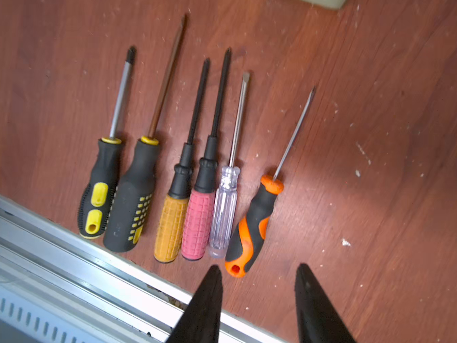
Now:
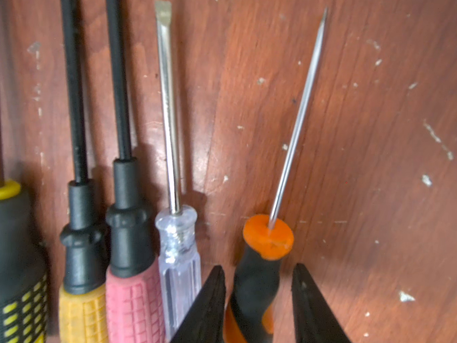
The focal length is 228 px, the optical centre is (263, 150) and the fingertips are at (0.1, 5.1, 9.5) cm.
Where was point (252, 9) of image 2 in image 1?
[282, 80]
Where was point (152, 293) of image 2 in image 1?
[211, 206]
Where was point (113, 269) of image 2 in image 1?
[196, 187]
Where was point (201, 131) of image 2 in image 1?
[249, 130]
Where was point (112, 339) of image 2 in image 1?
[187, 225]
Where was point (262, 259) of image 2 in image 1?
[267, 191]
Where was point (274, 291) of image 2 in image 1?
[270, 211]
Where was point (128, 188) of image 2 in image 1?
[211, 149]
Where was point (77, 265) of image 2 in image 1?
[178, 183]
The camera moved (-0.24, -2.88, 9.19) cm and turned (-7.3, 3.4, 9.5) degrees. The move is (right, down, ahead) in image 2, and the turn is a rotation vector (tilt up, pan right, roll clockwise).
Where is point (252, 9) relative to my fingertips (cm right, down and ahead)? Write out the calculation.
Same point in image 1: (282, 80)
Lens distortion: small
Without the rotation = (282, 80) rotated by (7.3, -3.4, -9.5) degrees = (254, 46)
Shift in y = 46 - 9 = 37 px
Pixels from centre = 46 - 150 = -104 px
Depth = (focal length · move down - pixels from centre · move ahead) / shift = (228 · (-2.88) - (-104) · 9.19) / 37 = (-656.64 - (-955.76)) / 37 = 299.12 / 37 = 8.1 cm
Right of the camera ≈ -0.4 cm
Down from the camera ≈ -4.7 cm
From the fingertips = (right, down, depth) - fingertips = (-0.4, -4.7, 8.1) - (0.1, 5.1, 9.5) = (-0.5, -9.8, -1.4) cm
Would closing now pinch that exact spot? no
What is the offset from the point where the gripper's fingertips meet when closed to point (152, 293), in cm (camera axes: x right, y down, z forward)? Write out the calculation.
Same point in image 1: (211, 206)
Lens distortion: small
Without the rotation = (211, 206) rotated by (7.3, -3.4, -9.5) degrees = (206, 185)
Shift in y = 185 - 293 = -108 px
Pixels from centre = 185 - 150 = 35 px
Depth = (focal length · move down - pixels from centre · move ahead) / shift = (228 · (-2.88) - 35 · 9.19) / (-108) = (-656.64 - 321.65) / (-108) = -978.29 / (-108) = 9.1 cm
Right of the camera ≈ -4.4 cm
Down from the camera ≈ 5.3 cm
From the fingertips = (right, down, depth) - fingertips = (-4.4, 5.3, 9.1) - (0.1, 5.1, 9.5) = (-4.5, 0.2, -0.4) cm
Would closing now pinch that exact spot? maybe
